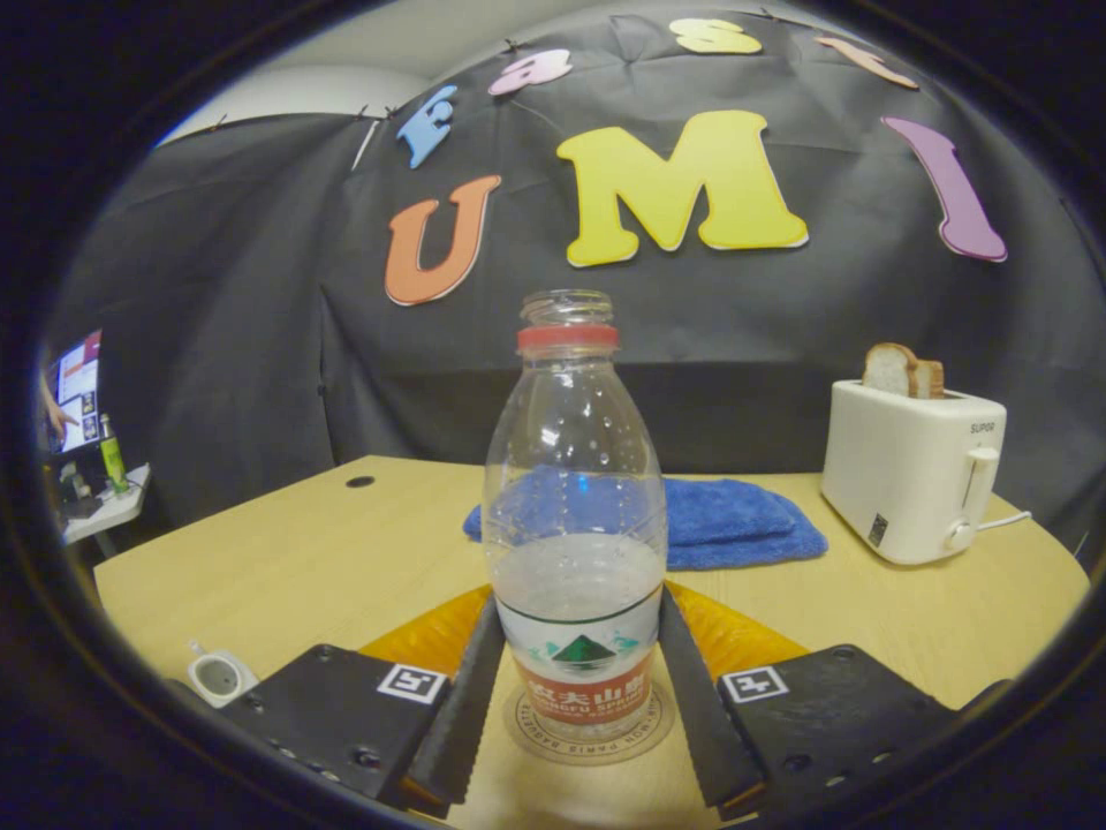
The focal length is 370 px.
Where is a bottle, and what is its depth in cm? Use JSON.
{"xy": [575, 485], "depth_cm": 9.6}
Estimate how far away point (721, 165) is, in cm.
38.5
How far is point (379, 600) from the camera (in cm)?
25.5
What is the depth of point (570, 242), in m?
0.515
